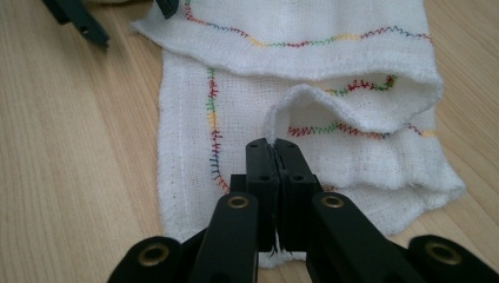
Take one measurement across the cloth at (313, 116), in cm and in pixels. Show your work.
True span ≈ 15.0 cm
Opposite edges: (161, 120), (433, 113)
Span in pixels = √((433 - 161)² + (120 - 113)²) = 272 px
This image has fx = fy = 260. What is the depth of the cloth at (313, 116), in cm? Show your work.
Distance from the camera = focal length · true span / span in pixels = 260 · 15.0 / 272 = 14.3 cm
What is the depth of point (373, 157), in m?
0.126
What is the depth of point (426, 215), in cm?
12.6
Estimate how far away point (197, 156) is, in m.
0.126
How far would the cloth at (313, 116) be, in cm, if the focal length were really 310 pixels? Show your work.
Distance from the camera = focal length · true span / span in pixels = 310 · 15.0 / 272 = 17.1 cm
